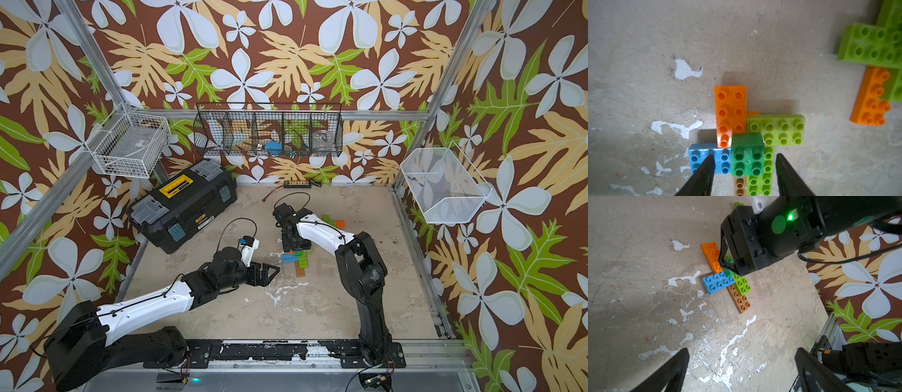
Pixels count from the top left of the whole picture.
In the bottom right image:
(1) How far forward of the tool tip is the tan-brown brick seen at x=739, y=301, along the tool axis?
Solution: 14.7 centimeters.
